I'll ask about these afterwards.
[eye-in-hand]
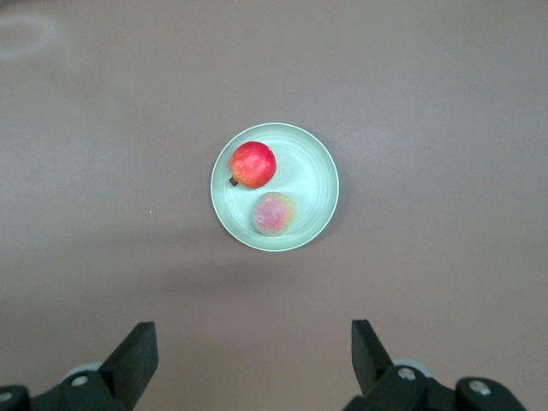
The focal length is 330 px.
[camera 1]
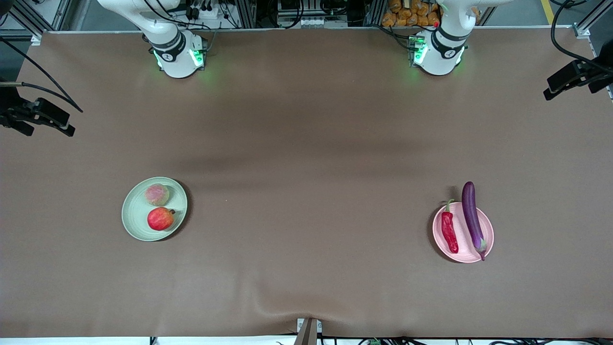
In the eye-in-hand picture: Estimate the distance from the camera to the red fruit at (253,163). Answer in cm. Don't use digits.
Fifty-four centimetres
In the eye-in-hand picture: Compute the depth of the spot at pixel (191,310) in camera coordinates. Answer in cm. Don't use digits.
Sixty-three centimetres
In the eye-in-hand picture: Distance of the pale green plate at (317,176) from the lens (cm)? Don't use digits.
Sixty centimetres
